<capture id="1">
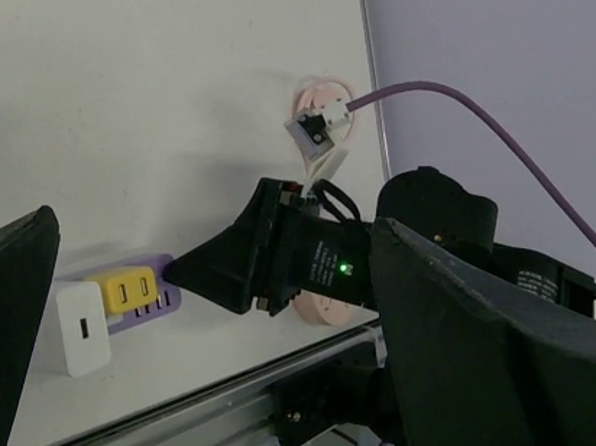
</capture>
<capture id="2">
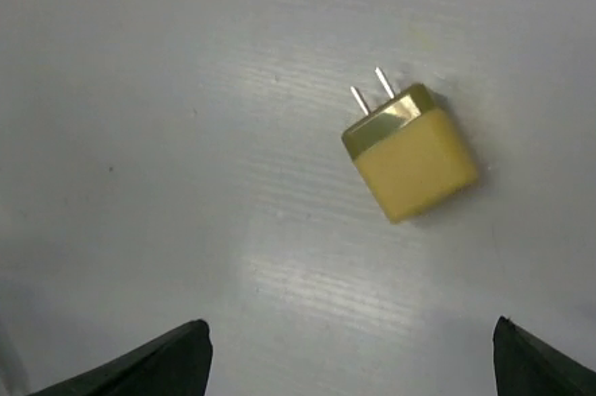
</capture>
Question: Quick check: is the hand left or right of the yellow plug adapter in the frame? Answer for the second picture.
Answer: left

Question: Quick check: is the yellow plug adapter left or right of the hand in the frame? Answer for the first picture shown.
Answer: left

